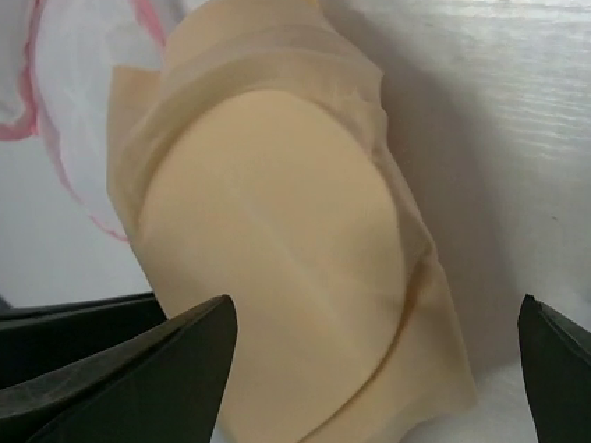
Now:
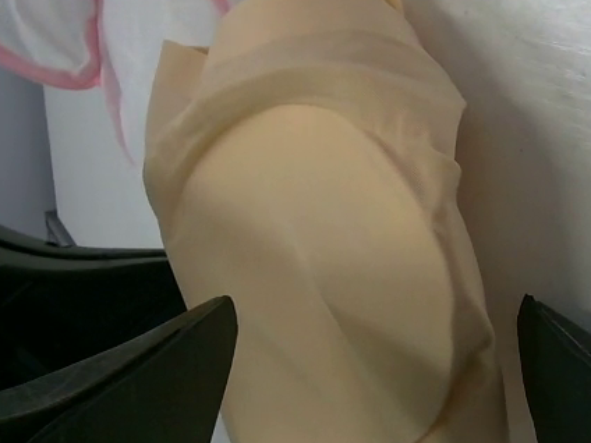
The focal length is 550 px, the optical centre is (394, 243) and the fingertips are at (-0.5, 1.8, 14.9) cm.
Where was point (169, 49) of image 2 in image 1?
[120, 72]
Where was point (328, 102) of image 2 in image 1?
[274, 83]
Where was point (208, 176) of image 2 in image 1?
[172, 170]
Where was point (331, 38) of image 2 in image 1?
[269, 32]
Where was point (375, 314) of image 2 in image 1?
[339, 246]
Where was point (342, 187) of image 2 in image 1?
[297, 146]
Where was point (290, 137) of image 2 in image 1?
[246, 117]
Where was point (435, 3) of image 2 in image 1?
[347, 5]
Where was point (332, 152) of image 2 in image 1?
[285, 120]
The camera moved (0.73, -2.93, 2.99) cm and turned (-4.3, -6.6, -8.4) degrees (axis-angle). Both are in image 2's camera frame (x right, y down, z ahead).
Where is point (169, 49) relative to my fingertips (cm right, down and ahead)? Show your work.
Same point in image 1: (120, 72)
Lens distortion: small
Corrected for the turn = (120, 72) rotated by (4.3, 6.6, 8.4) degrees = (218, 1)
Shift in x = 218 - 169 = 49 px
Pixels from centre = 218 - 394 = -176 px
Depth = (focal length * move right - pixels from centre * move ahead) / shift = (550 * 0.73 - (-176) * 2.99) / 49 = (401.5 - (-526.24)) / 49 = 927.74 / 49 = 18.9 cm
Right of the camera = (x - centre x) * depth / focal length = (169 - 394) * 18.9 / 550 = -7.7 cm
Down from the camera = (y - centre y) * depth / focal length = (49 - 243) * 18.9 / 550 = -6.7 cm
Offset = (right, down, depth) - fingertips = (-7.7, -6.7, 18.9) - (-0.5, 1.8, 14.9) = (-7.2, -8.5, 4.0) cm
Would closing now pinch that exact spot? no
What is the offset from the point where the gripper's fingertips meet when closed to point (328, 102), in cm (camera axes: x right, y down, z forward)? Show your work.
Same point in image 1: (274, 83)
Lens distortion: small
Corrected for the turn = (274, 83) rotated by (4.3, 6.6, 8.4) degrees = (364, 29)
Shift in y = 29 - 102 = -73 px
Pixels from centre = 29 - 243 = -214 px
Depth = (focal length * move down - pixels from centre * move ahead) / shift = (550 * (-2.93) - (-214) * 2.99) / (-73) = (-1611.5 - (-639.86)) / (-73) = -971.64 / (-73) = 13.3 cm
Right of the camera = (x - centre x) * depth / focal length = (328 - 394) * 13.3 / 550 = -1.6 cm
Down from the camera = (y - centre y) * depth / focal length = (102 - 243) * 13.3 / 550 = -3.4 cm
Offset = (right, down, depth) - fingertips = (-1.6, -3.4, 13.3) - (-0.5, 1.8, 14.9) = (-1.1, -5.2, -1.6) cm
Would closing now pinch that exact spot? no
